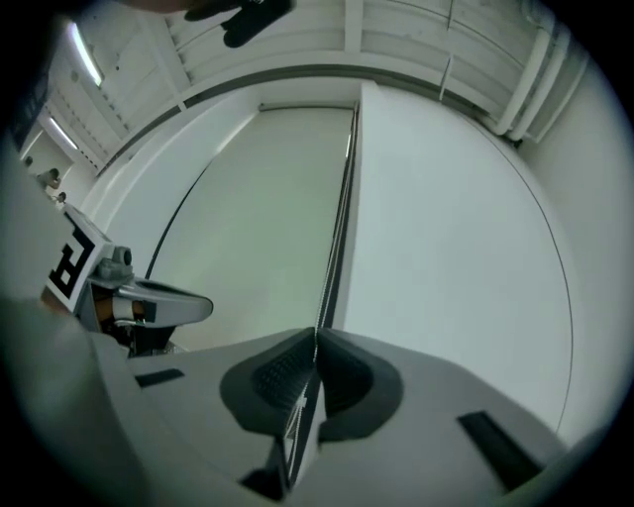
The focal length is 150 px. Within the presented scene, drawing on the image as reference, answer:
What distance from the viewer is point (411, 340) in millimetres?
129

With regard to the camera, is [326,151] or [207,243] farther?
[326,151]

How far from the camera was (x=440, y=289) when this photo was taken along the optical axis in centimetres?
14.8

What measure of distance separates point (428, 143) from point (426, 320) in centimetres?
42.0

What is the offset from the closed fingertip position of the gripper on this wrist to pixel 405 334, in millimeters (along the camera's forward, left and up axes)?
(25, -96, -29)

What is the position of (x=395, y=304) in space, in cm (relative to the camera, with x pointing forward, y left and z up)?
(14.4, -8.1, -5.2)

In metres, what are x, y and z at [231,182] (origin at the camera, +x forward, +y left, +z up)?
(0.549, 0.378, 0.311)

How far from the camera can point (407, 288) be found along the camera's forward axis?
150 millimetres

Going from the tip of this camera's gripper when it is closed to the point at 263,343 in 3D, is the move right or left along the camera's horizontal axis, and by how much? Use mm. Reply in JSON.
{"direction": "left", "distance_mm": 25}

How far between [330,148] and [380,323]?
28.05 inches

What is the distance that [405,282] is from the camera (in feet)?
0.50

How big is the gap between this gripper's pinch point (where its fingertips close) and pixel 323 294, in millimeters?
273

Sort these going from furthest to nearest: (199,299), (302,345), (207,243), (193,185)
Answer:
(193,185), (207,243), (199,299), (302,345)

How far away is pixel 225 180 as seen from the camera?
21.95 inches

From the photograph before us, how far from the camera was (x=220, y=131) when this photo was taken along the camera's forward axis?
2.012ft

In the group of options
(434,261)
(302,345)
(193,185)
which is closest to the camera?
(302,345)

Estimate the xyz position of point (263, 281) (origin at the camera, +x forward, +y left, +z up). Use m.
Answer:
(0.400, 0.158, -0.075)

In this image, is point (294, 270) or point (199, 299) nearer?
point (199, 299)

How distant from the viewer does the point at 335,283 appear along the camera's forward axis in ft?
1.23

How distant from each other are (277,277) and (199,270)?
0.939ft

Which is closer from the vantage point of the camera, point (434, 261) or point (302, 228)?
point (434, 261)

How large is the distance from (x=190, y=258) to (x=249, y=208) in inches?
11.09

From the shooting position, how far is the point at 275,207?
487 millimetres

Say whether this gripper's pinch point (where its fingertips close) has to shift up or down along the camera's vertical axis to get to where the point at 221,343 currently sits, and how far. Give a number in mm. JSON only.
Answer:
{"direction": "down", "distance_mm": 197}

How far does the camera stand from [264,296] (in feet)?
1.26

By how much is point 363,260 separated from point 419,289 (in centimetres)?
7.4

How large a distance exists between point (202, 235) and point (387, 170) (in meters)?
0.60
